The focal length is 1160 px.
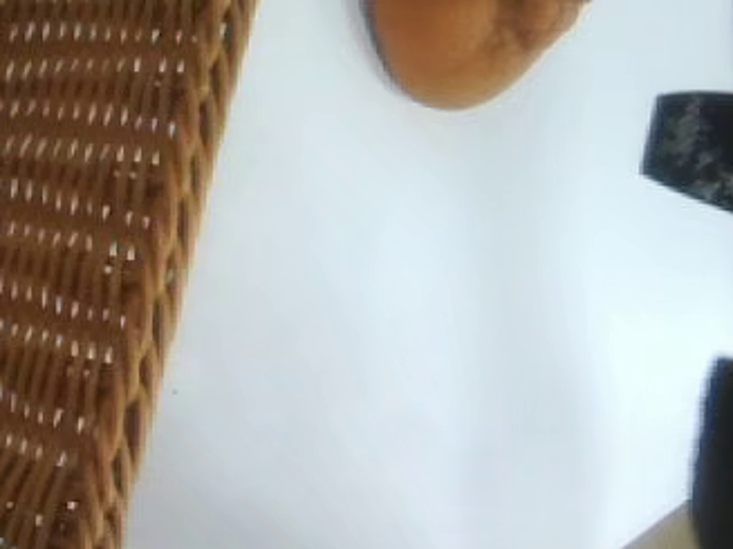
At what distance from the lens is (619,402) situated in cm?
63.1

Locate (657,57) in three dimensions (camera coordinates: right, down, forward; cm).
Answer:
(15.7, -11.8, 62.7)

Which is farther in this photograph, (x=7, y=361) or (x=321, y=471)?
(x=321, y=471)

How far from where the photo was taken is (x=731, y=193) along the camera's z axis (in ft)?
0.89

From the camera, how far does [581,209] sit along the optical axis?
583 mm

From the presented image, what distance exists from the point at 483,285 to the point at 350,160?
0.352 feet

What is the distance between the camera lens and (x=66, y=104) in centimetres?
28.4

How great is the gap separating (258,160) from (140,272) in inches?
6.14

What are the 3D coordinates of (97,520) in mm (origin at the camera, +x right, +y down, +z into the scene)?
(-58, 53, 253)

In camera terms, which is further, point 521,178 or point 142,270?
point 521,178

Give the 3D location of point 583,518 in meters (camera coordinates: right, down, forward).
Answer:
(0.112, 0.125, 0.614)

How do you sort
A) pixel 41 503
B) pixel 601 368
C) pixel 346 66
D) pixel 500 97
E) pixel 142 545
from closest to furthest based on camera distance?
pixel 41 503
pixel 142 545
pixel 346 66
pixel 500 97
pixel 601 368

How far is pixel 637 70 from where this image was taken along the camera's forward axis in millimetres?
611

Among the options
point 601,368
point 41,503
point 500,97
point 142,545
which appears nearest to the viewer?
point 41,503

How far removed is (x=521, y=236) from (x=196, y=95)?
0.30 m

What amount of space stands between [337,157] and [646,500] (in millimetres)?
324

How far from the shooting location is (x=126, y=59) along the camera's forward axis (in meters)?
0.28

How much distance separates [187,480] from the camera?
1.327 ft

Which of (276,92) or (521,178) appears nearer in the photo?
(276,92)

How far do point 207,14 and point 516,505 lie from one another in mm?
356

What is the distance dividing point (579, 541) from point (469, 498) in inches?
4.16

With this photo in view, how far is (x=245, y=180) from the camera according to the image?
410mm

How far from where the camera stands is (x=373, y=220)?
46.4 centimetres
